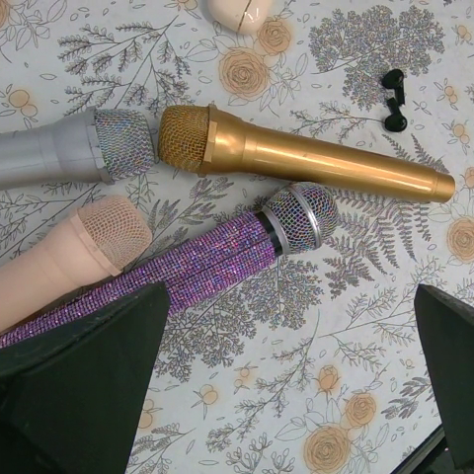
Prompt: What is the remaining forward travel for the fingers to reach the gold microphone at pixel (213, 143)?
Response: 14.3 cm.

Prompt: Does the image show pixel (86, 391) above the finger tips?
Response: No.

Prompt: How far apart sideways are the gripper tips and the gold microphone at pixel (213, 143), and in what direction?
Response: Roughly 5.1 cm to the left.

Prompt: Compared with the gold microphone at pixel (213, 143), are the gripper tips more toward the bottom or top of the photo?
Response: The gripper tips are closer to the bottom edge than the gold microphone at pixel (213, 143).

